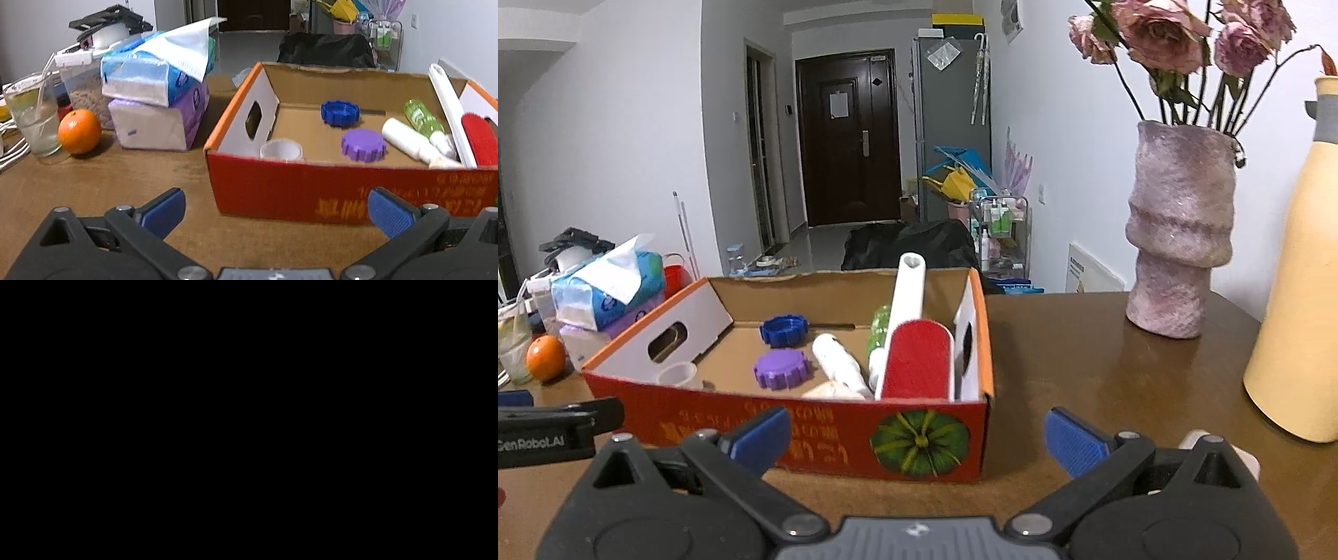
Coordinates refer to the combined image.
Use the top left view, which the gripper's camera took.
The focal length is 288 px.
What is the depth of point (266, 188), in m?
0.219
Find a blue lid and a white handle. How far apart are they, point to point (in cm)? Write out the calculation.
Blue lid: at (340, 112), depth ≈ 39.0 cm
White handle: at (453, 115), depth ≈ 29.8 cm
Gap across the image ≈ 12.4 cm
Depth gap = 39.0 − 29.8 = 9.2 cm
Distance = √(gap across the image² + depth gap²) = √(12.4² + 9.2²) = 15.4 cm
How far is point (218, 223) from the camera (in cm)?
23.7
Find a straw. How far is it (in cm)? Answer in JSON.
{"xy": [41, 89], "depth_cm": 29.3}
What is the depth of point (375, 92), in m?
0.403
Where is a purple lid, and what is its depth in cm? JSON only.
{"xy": [363, 144], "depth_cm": 31.6}
